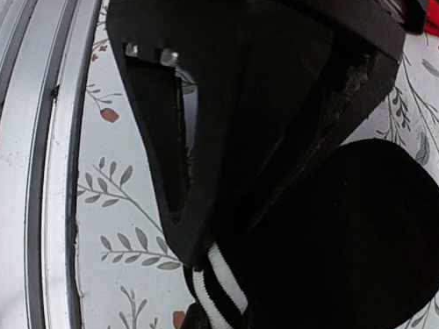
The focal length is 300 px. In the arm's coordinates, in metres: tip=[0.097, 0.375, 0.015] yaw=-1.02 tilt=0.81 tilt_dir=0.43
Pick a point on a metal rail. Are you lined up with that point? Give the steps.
Metal rail: at (18, 174)
Going straight down, the gripper lands at: (222, 311)
Gap right in the image ~ -0.085 m
Gap up in the image ~ 0.050 m
Image right, in the arm's axes = (cos(yaw), sin(yaw)) = (cos(-1.02), sin(-1.02)) = (0.523, -0.852)
Image up, in the arm's axes = (-sin(yaw), cos(yaw)) = (0.852, 0.523)
Move = gap right * image right + gap up * image up = -0.085 * (0.523, -0.852) + 0.050 * (0.852, 0.523) = (-0.002, 0.099) m
Goal = tip + move = (0.097, 0.375) + (-0.002, 0.099) = (0.095, 0.474) m
Length of the move = sqrt((-0.002)**2 + 0.099**2) = 0.099 m
Lined up (within 0.02 m)? 0.099 >= 0.02, so no
